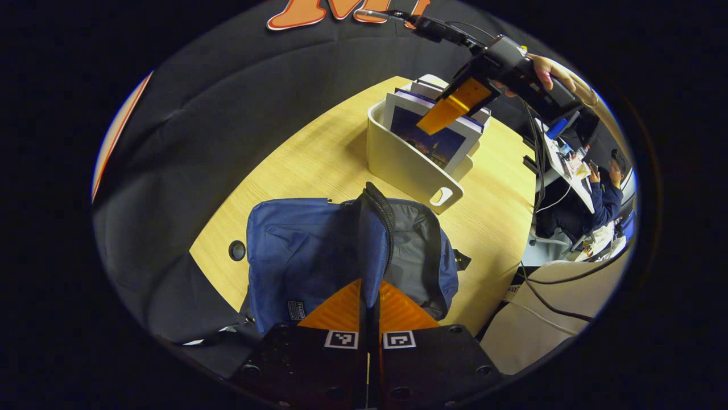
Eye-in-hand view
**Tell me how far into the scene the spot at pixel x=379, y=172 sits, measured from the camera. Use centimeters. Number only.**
42.7

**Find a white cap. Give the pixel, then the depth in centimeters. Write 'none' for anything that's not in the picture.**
none

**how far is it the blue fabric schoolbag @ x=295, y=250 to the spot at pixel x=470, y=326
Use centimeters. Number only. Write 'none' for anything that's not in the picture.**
46.7

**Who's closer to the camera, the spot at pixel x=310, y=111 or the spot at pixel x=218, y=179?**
spot at pixel x=218, y=179

